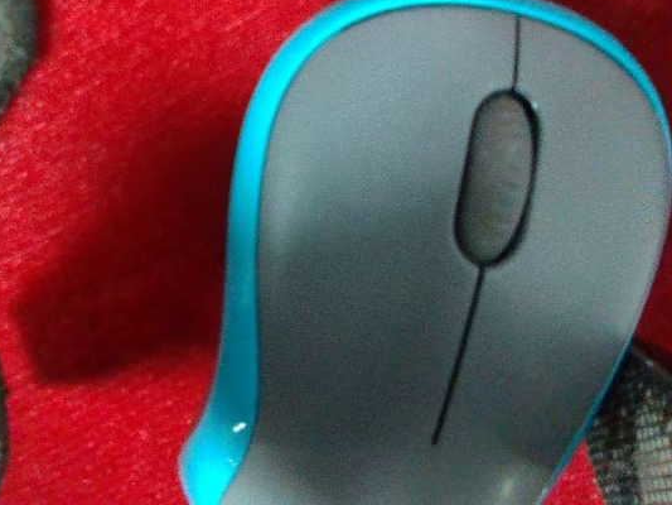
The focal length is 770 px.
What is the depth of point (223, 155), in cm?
12.0
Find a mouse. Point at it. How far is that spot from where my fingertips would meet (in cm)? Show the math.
Where the fingertips would meet: at (288, 393), depth ≈ 12.0 cm
Mouse: at (450, 208), depth ≈ 9.3 cm
Ahead = object depth - fingertip depth = 9.3 - 12.0 = -2.7 cm
Right of the fingertips ≈ 1.9 cm
Down from the fingertips ≈ -2.9 cm
Distance = √(ahead² + right² + down²) = √((-2.7)² + 1.9² + (-2.9)²) = 4.4 cm
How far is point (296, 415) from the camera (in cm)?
10.0
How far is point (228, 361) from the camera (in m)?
0.10
